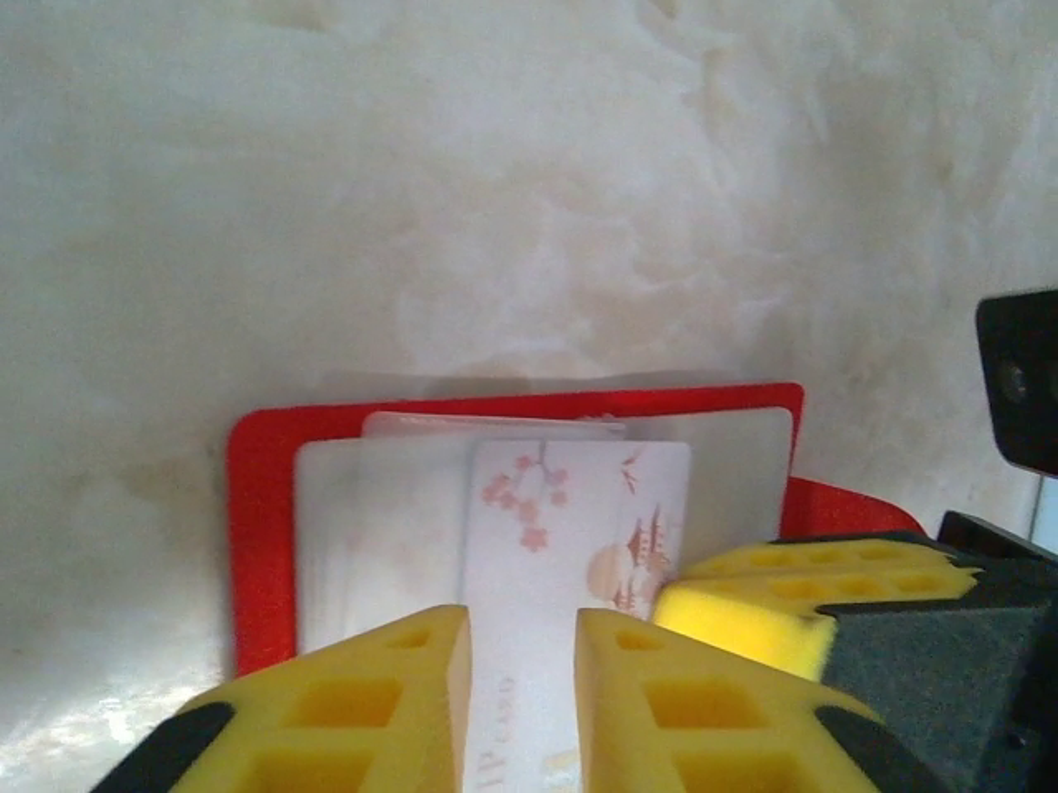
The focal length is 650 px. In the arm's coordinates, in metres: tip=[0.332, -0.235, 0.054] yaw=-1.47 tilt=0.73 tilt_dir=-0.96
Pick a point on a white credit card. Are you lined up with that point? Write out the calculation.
White credit card: pixel (574, 521)
Going straight down, the gripper lands at: (412, 570)
Gap right in the picture ≈ 0.035 m
Gap up in the picture ≈ 0.005 m
Picture right, in the arm's axes = (cos(yaw), sin(yaw)) = (cos(-1.47), sin(-1.47)) = (0.101, -0.995)
Picture up, in the arm's axes = (-sin(yaw), cos(yaw)) = (0.995, 0.101)
Move = gap right × picture right + gap up × picture up = 0.035 × (0.101, -0.995) + 0.005 × (0.995, 0.101) = (0.009, -0.034) m
Target = tip + move = (0.332, -0.235) + (0.009, -0.034) = (0.341, -0.269) m
Length of the move = √(0.009² + (-0.034)²) = 0.035 m
Lined up (within 0.02 m)? 0.035 ≥ 0.02, so no
